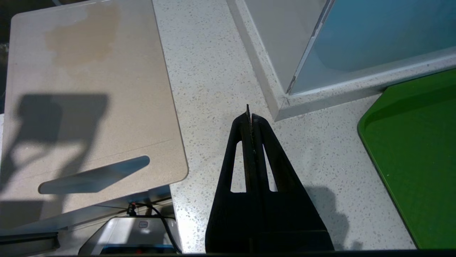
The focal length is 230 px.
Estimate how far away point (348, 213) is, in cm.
28.7
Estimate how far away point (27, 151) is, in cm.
30.9
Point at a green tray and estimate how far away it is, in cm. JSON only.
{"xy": [407, 123], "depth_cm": 33.0}
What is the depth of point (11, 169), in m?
0.301
